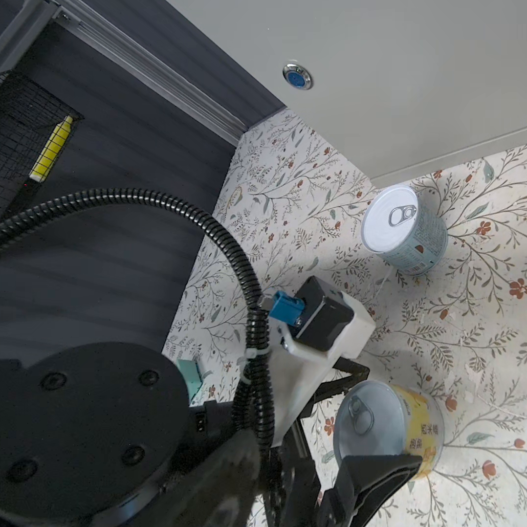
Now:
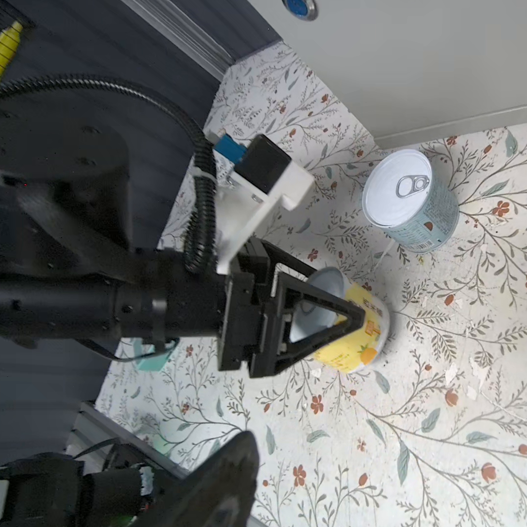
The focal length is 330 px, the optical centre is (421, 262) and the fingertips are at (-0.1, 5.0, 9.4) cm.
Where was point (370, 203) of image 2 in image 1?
[367, 235]
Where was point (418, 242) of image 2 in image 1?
[412, 264]
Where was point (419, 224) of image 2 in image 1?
[411, 248]
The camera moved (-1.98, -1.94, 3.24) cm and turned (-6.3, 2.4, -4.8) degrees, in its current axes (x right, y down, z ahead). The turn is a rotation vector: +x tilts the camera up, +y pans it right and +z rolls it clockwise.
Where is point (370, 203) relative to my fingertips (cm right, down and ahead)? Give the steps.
Match in image 1: (367, 235)
Lens distortion: small
Without the rotation = (367, 235) rotated by (6.3, -2.4, 4.8) degrees = (356, 193)
Parallax in x = 356 - 370 = -14 px
Pixels from centre = 356 - 421 = -65 px
Depth = (focal length × move right - pixels from centre × move ahead) / parallax = (330 × (-1.98) - (-65) × 3.24) / (-14) = (-653.4 - (-210.6)) / (-14) = -442.8 / (-14) = 31.6 cm
Right of the camera ≈ -4.9 cm
Down from the camera ≈ -5.3 cm
From the fingertips = (right, down, depth) - fingertips = (-4.9, -5.3, 31.6) - (-0.1, 5.0, 9.4) = (-4.8, -10.3, 22.2) cm
Would closing now pinch that exact spot? no
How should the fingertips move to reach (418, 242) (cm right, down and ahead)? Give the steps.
Match in image 1: (412, 264)
Lens distortion: small
Without the rotation = (412, 264) rotated by (6.3, -2.4, 4.8) degrees = (399, 226)
Parallax in x = 399 - 418 = -19 px
Pixels from centre = 399 - 421 = -22 px
Depth = (focal length × move right - pixels from centre × move ahead) / parallax = (330 × (-1.98) - (-22) × 3.24) / (-19) = (-653.4 - (-71.28)) / (-19) = -582.12 / (-19) = 30.6 cm
Right of the camera = (x - centre x) × depth / focal length = (418 - 421) × 30.6 / 330 = -0.3 cm
Down from the camera = (y - centre y) × depth / focal length = (242 - 262) × 30.6 / 330 = -1.9 cm
From the fingertips = (right, down, depth) - fingertips = (-0.3, -1.9, 30.6) - (-0.1, 5.0, 9.4) = (-0.2, -6.9, 21.2) cm
Would closing now pinch that exact spot? no
